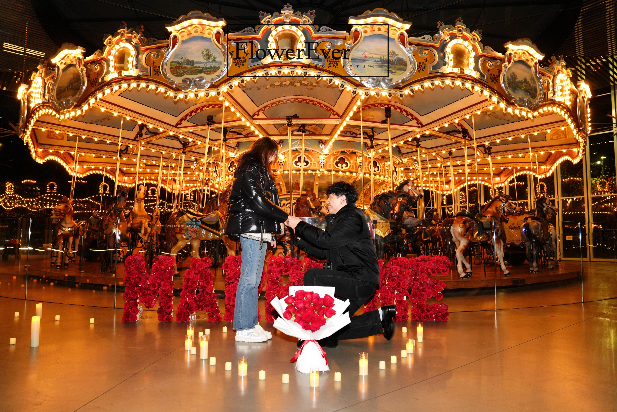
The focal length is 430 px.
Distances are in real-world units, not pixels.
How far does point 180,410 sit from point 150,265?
8091 millimetres

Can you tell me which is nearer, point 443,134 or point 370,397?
point 370,397

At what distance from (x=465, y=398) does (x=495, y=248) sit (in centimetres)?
422

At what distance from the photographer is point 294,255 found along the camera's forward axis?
8.16m

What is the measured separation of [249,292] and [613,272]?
7.45m

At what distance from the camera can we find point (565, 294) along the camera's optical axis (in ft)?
23.5

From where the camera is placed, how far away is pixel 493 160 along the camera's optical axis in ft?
46.3

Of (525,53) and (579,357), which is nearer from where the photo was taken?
(579,357)

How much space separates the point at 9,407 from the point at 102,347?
1.32 m

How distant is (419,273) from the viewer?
186 inches

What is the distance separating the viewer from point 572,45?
606 inches

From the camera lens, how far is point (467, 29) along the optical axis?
6621 millimetres

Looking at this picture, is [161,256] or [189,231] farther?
[189,231]

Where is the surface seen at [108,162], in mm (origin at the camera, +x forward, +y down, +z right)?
(14328, -1456, -6649)

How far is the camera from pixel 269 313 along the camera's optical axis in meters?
4.40

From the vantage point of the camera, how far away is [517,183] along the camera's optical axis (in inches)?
777

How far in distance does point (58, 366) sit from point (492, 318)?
436cm

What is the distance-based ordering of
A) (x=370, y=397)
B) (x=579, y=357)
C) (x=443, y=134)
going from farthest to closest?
(x=443, y=134) → (x=579, y=357) → (x=370, y=397)

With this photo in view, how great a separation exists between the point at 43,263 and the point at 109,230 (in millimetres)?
1354

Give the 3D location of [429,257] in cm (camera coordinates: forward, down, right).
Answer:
(482, 57, 135)

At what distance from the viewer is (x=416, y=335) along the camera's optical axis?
398 cm

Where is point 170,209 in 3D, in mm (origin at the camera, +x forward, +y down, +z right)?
(19328, 162, -6187)

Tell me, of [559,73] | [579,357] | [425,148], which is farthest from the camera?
[425,148]
